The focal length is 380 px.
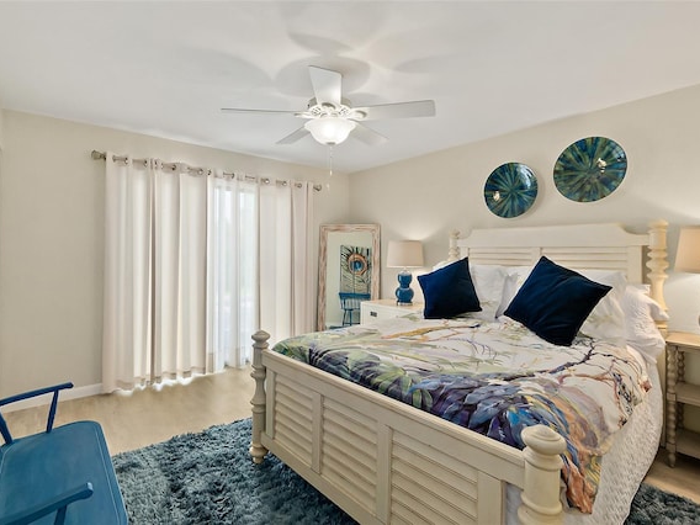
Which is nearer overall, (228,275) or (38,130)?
(38,130)

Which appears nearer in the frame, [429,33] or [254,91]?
[429,33]

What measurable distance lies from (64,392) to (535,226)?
4446mm

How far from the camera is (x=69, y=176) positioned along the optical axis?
3.33m

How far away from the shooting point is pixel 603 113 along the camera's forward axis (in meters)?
2.95

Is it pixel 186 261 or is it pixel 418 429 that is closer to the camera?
pixel 418 429

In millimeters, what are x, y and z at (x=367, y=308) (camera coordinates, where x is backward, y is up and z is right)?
(-4226, -519, 201)

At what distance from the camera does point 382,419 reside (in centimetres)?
159

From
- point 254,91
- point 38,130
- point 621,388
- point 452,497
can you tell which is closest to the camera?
point 452,497

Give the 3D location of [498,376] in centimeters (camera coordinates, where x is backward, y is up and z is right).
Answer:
(-165, -50, 65)

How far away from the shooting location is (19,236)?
3.11m

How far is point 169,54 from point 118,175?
1735 millimetres

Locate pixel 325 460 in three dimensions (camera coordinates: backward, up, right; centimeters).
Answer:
(-189, -99, -12)

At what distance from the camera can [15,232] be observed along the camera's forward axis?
10.1 feet

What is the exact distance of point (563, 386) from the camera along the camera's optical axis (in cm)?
157

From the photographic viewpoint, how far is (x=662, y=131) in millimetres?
2695

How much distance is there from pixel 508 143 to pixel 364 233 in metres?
2.06

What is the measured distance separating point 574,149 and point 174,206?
12.1 ft

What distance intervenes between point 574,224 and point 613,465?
6.78 feet

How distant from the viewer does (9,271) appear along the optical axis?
120 inches

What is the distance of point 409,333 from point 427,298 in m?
0.70

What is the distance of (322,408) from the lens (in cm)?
192

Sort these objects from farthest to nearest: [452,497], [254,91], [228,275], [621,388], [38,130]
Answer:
[228,275] → [38,130] → [254,91] → [621,388] → [452,497]
